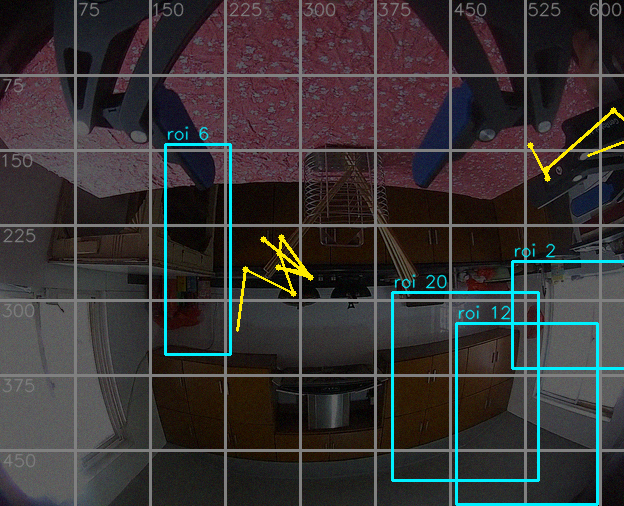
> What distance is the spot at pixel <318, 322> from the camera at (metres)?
about 2.043 m
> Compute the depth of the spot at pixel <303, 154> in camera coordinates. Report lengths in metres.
about 0.431 m
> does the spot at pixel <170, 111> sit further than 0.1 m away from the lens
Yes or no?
no
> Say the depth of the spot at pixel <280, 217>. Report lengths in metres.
about 1.580 m
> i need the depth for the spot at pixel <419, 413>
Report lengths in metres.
about 1.587 m
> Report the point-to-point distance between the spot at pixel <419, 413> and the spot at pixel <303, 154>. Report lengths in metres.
about 2.193 m
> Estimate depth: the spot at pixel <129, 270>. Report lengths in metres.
about 0.946 m
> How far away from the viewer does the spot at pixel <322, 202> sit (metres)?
about 0.399 m
